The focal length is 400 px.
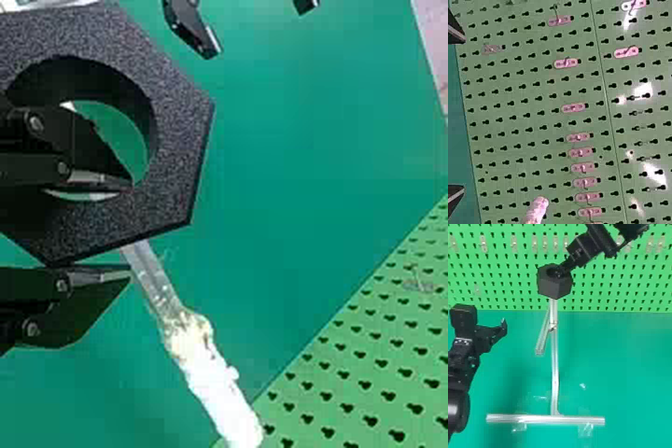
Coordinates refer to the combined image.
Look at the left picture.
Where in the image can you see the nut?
(176,140)

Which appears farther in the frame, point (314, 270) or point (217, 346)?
point (314, 270)

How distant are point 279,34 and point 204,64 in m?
0.174

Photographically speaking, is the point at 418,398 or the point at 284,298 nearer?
the point at 418,398

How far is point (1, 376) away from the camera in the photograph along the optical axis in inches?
22.67

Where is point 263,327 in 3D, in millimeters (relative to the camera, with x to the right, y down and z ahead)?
(77, 195, 756)

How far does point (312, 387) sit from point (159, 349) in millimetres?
283

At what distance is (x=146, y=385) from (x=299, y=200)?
0.424 metres

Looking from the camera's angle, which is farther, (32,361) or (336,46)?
(336,46)

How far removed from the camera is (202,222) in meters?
0.693

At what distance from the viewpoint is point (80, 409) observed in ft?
2.036

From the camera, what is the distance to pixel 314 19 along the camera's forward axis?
0.786 metres

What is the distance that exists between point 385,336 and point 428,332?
0.258 feet

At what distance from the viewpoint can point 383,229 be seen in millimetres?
904

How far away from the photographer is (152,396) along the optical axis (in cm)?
66.6

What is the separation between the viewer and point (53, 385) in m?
0.603

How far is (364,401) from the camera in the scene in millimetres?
615

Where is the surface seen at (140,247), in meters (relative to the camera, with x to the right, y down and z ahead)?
(-0.062, 0.018, 0.328)
